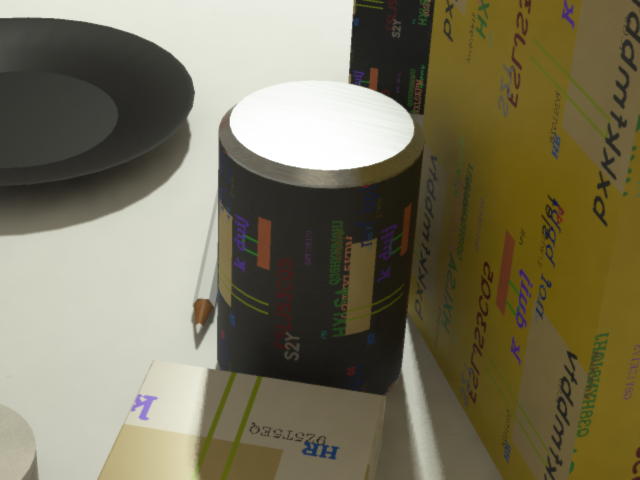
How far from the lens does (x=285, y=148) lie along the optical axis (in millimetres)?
480

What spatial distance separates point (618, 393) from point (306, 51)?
0.41 m

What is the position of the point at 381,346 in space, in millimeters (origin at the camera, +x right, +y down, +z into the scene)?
(23, 40, 519)

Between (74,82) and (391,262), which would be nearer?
(391,262)

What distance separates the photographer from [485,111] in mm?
481

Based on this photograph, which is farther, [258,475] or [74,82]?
[74,82]

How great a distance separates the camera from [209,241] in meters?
0.61

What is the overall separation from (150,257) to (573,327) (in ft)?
0.79

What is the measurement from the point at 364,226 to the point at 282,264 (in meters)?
0.03

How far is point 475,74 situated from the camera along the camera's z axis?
485mm

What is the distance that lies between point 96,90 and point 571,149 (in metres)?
0.38

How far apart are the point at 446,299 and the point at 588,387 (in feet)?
0.39

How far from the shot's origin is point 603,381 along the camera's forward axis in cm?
43.0

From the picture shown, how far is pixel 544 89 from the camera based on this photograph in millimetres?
433

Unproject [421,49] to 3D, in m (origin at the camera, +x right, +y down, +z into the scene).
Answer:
(0.052, -0.098, 0.718)

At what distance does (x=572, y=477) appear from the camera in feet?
1.48

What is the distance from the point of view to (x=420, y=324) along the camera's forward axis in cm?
57.5

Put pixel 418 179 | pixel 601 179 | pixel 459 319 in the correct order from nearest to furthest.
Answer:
pixel 601 179 → pixel 418 179 → pixel 459 319

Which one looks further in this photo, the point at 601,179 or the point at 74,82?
the point at 74,82

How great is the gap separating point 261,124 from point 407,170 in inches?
2.17

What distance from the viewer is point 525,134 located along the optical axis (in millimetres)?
450

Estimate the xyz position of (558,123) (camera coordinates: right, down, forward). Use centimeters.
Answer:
(7.3, -3.6, 42.6)

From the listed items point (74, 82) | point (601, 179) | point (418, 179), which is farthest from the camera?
point (74, 82)
